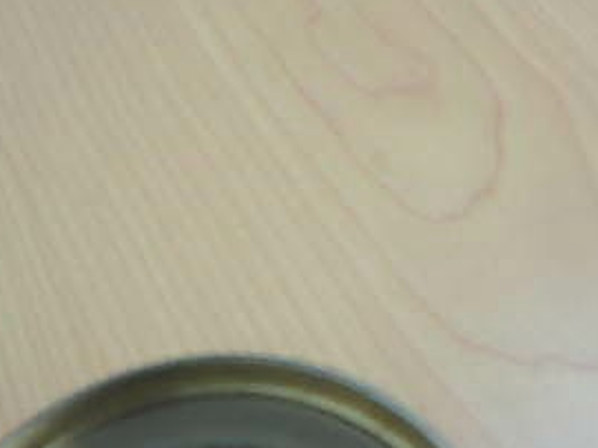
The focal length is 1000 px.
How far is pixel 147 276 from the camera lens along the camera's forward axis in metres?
0.23

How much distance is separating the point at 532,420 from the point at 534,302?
3.0 centimetres

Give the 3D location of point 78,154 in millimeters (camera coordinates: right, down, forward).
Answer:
(-54, -17, 252)

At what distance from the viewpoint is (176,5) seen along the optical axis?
294mm

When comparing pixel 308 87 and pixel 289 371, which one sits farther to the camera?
pixel 308 87

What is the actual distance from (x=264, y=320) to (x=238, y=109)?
70mm

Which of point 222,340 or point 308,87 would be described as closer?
point 222,340

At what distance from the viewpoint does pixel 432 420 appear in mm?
199

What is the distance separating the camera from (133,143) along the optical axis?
0.26 m

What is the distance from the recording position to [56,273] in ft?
0.74

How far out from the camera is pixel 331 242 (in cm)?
23.2

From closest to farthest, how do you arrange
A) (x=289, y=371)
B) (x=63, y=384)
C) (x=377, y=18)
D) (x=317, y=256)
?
(x=289, y=371) → (x=63, y=384) → (x=317, y=256) → (x=377, y=18)

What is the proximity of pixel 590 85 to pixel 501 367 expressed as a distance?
97 mm

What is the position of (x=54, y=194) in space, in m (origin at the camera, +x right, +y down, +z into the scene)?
(-0.058, -0.007, 0.243)

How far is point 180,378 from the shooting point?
0.333ft

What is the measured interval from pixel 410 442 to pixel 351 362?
0.11m

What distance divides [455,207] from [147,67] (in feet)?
0.31

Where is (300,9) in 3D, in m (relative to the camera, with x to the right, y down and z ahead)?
(0.000, -0.061, 0.292)

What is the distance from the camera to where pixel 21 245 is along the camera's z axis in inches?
9.13

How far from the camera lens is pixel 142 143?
0.837ft

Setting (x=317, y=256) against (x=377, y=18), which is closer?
(x=317, y=256)

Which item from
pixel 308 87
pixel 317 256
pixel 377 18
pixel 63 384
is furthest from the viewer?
pixel 377 18

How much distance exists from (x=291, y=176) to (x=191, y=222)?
28 millimetres
